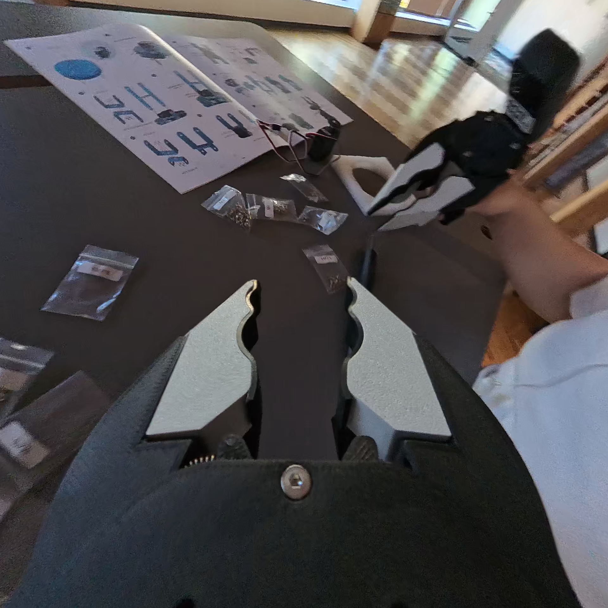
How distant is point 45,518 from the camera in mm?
139

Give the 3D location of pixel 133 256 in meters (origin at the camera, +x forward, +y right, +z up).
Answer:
(0.224, -0.150, 0.042)

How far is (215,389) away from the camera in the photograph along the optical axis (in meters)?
0.07

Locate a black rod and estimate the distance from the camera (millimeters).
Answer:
(368, 263), 309 millimeters

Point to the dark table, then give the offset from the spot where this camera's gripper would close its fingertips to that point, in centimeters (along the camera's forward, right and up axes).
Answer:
[164, 224], offset (10.0, -13.7, 6.5)

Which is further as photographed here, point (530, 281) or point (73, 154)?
point (530, 281)

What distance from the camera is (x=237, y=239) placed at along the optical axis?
0.898 ft

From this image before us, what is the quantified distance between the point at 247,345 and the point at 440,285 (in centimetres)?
33.1

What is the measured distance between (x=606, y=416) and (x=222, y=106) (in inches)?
21.01

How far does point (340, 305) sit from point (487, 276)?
28.8 cm

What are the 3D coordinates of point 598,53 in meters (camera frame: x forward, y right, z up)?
(4.814, 5.567, 4.724)

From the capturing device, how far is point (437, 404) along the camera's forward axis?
69 millimetres

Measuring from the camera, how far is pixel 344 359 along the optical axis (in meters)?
0.25

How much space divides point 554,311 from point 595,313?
0.288ft

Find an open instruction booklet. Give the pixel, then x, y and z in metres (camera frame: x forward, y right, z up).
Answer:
[164,98], at (0.334, -0.182, 0.268)

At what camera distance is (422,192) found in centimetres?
45.4

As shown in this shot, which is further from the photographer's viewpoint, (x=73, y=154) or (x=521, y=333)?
(x=521, y=333)

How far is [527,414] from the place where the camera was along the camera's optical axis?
0.24 metres

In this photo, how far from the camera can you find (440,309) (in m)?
0.33

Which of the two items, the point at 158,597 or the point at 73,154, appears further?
the point at 73,154
